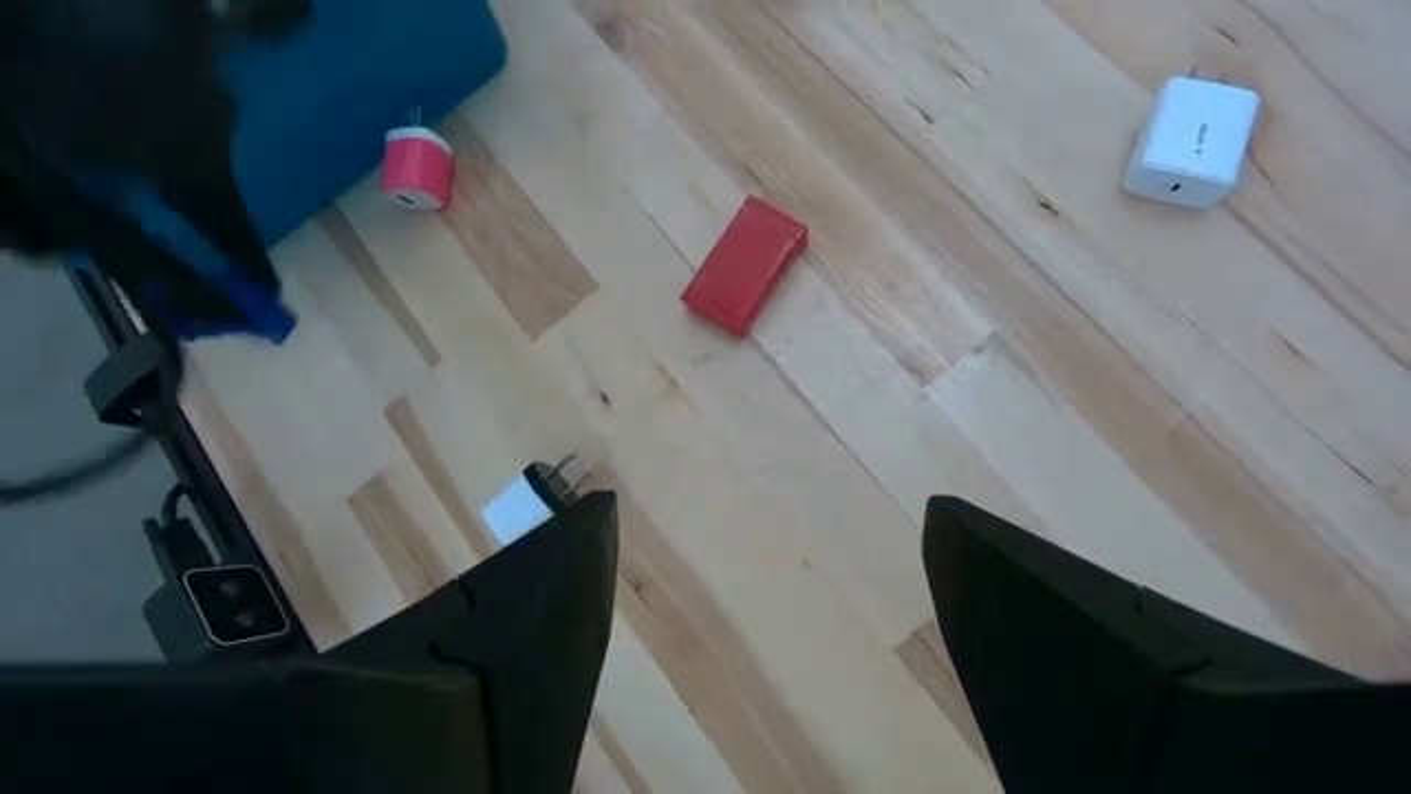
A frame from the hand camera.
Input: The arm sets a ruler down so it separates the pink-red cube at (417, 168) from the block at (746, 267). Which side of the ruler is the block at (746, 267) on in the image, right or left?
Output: right
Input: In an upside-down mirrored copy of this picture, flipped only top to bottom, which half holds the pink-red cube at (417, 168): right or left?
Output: left
